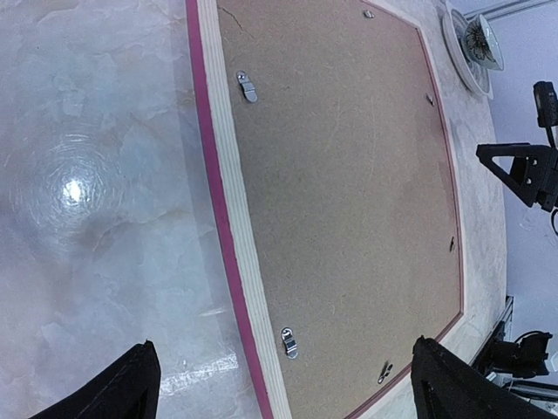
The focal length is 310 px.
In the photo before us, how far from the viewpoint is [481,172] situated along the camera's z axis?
48.0 cm

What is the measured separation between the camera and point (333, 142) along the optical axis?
24.1cm

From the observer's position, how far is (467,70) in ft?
1.416

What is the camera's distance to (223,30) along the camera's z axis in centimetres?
18.7

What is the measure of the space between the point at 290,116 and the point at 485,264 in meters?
0.484

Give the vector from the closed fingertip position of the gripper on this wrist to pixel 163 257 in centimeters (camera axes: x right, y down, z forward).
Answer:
(-6.9, -2.3, 7.6)

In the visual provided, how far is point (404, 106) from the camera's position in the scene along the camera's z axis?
0.314 metres

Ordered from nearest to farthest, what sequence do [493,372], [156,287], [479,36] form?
1. [156,287]
2. [479,36]
3. [493,372]

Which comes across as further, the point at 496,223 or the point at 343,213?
the point at 496,223

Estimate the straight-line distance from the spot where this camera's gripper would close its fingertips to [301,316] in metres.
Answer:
0.121

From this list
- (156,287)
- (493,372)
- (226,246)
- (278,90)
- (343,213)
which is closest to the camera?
(156,287)

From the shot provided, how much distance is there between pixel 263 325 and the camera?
0.613 ft

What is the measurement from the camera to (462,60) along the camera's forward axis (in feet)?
1.401

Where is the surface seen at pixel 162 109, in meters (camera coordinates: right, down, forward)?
(-0.071, -0.061, 0.172)

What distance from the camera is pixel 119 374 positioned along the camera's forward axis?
0.071 meters

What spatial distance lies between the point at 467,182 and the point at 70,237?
50.9 centimetres

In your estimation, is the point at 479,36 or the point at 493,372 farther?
the point at 493,372

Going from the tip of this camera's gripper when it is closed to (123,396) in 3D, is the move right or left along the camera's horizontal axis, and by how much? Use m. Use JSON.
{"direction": "left", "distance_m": 0.047}

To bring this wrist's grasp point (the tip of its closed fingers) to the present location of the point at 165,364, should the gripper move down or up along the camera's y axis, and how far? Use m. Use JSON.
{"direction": "down", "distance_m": 0.044}

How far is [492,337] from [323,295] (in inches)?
21.86

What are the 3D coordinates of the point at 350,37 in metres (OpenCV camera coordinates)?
(0.070, -0.172, 0.270)

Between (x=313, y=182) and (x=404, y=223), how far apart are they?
128mm

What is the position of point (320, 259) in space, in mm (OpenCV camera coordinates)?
(30, 36, 225)

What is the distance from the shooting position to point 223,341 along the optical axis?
18.8cm

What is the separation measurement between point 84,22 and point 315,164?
0.628ft

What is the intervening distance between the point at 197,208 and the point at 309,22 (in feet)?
0.625

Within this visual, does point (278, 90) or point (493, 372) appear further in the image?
point (493, 372)
